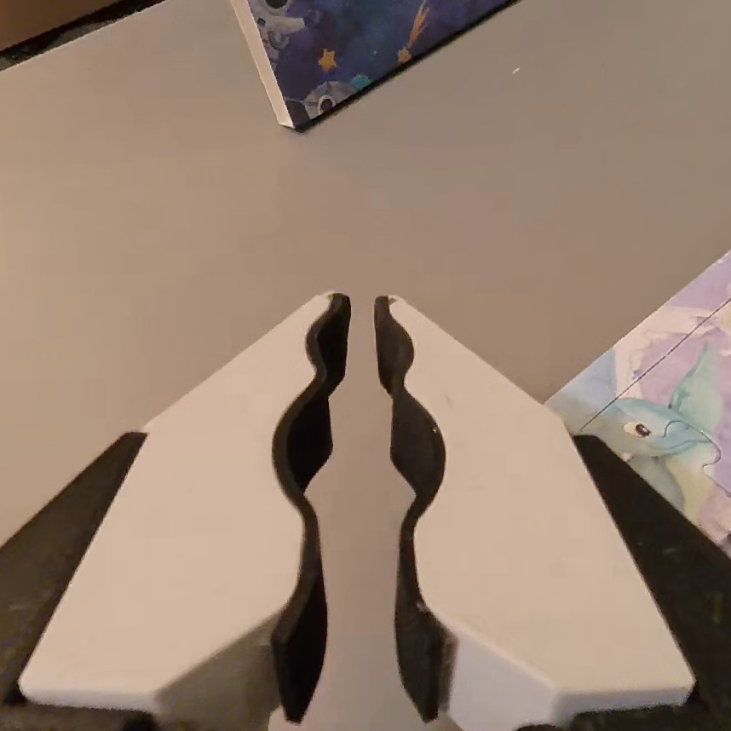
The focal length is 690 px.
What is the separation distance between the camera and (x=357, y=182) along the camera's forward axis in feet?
0.880

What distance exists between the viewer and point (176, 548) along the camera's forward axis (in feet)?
0.259

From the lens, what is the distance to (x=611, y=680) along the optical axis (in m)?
0.065

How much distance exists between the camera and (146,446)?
9.5 cm

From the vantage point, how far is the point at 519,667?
66 millimetres

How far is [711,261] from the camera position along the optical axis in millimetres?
231

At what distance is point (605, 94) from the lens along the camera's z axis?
286 mm

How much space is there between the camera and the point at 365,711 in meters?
0.162
